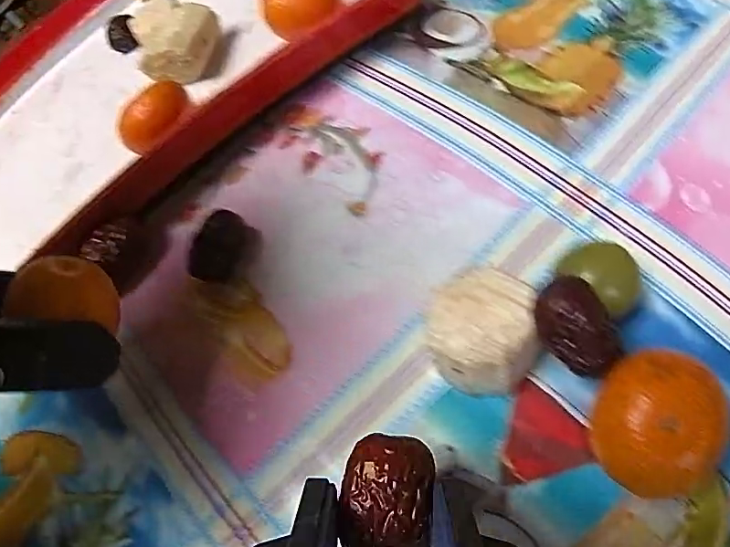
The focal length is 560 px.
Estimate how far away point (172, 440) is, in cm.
17.7
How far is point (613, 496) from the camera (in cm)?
14.0
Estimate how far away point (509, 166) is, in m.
0.183
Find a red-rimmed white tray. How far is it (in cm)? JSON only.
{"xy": [16, 174], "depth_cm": 25.5}
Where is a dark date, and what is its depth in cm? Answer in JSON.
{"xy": [575, 327], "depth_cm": 12.8}
